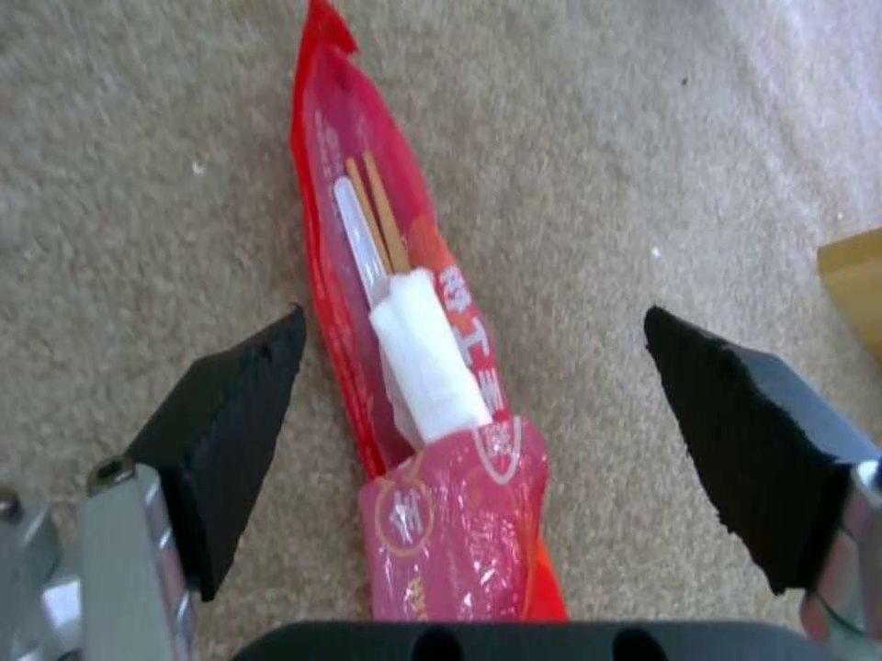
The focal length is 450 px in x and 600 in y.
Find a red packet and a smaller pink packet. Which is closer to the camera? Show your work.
Red packet: pixel (341, 120), depth ≈ 16.6 cm
Smaller pink packet: pixel (451, 517), depth ≈ 14.0 cm
Comparison: 14.0 < 16.6
Closer to the camera: smaller pink packet
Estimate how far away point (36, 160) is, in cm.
13.6
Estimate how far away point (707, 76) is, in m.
0.36
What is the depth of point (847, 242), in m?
0.41
